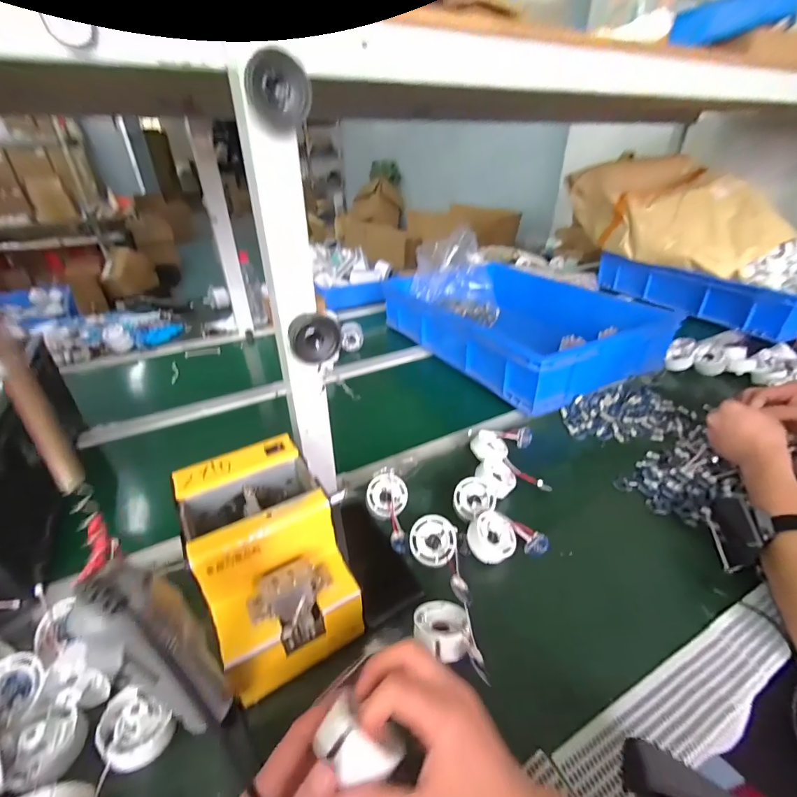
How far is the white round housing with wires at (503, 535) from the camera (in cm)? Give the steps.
Edges: (471, 520), (540, 555)
True size ~ 9.5 cm
Apparent size = sqrt((540 - 471)**2 + (555 - 520)**2) = 77 px
Focal length ~ 390 px
Distance from the camera = focal length * true size / apparent size = 390 * 9.5 / 77 = 48.1 cm
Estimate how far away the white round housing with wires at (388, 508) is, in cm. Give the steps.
Edges: (393, 470), (392, 548)
True size ~ 10.3 cm
Apparent size = sqrt((393 - 392)**2 + (548 - 470)**2) = 78 px
Distance from the camera = focal length * true size / apparent size = 390 * 10.3 / 78 = 51.5 cm
